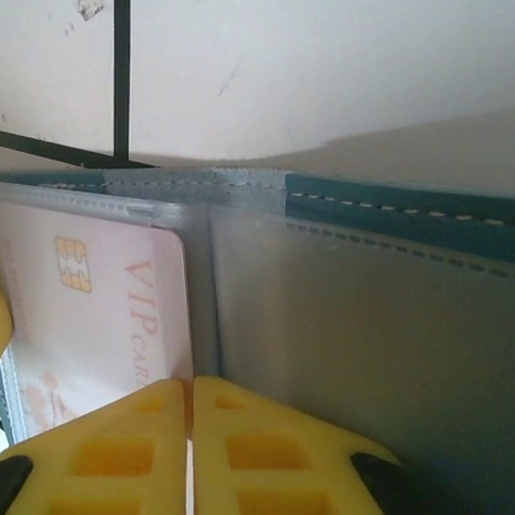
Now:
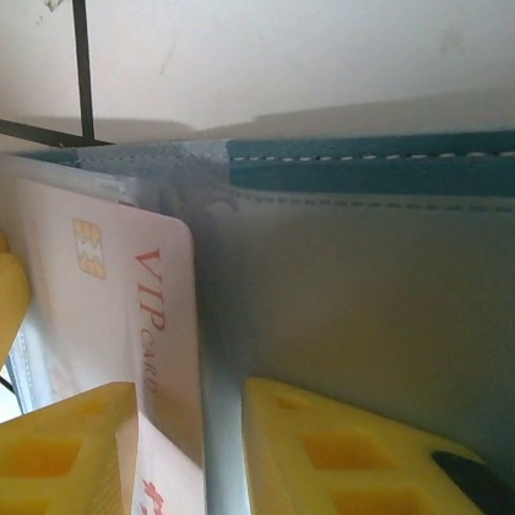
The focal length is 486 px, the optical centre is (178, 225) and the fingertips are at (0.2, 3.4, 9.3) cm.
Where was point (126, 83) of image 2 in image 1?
[175, 103]
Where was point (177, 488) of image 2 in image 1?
out of view
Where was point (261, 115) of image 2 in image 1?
[335, 140]
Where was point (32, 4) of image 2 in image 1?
[61, 11]
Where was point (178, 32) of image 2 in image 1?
[245, 52]
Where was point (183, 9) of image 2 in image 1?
[254, 28]
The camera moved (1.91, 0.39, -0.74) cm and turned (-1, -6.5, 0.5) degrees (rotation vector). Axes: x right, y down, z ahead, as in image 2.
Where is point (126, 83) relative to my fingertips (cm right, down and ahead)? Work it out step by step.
Same point in image 1: (175, 103)
Lens distortion: small
Without the rotation = (175, 103) rotated by (1, 6.5, -0.5) degrees = (229, 93)
Shift in x = 229 − 126 = 103 px
Pixels from centre = 229 − 178 = 51 px
Depth = (focal length × move right − pixels from centre × move ahead) ÷ shift = (486 × 1.91 − 51 × (-0.74)) ÷ 103 = (928.26 − (-37.74)) ÷ 103 = 966 ÷ 103 = 9.4 cm
Right of the camera = (x − centre x) × depth ÷ focal length = (126 − 178) × 9.4 ÷ 486 = -1.0 cm
Down from the camera = (y − centre y) × depth ÷ focal length = (83 − 225) × 9.4 ÷ 486 = -2.7 cm
From the fingertips = (right, down, depth) − fingertips = (-1.0, -2.7, 9.4) − (0.2, 3.4, 9.3) = (-1.2, -6.1, 0.1) cm
Between the fingers? no
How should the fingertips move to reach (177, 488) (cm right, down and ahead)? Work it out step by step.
Same point in image 1: out of view, so can't triangulate
Depth ≈ 9.9 cm
Right of the camera = (x − centre x) × depth ÷ focal length = (177 − 178) × 9.9 ÷ 486 = 0.0 cm
Down from the camera = (y − centre y) × depth ÷ focal length = (488 − 225) × 9.9 ÷ 486 = 5.4 cm
From the fingertips = (right, down, depth) − fingertips = (0.0, 5.4, 9.9) − (0.2, 3.4, 9.3) = (-0.2, 2.0, 0.6) cm
Between the fingers? no
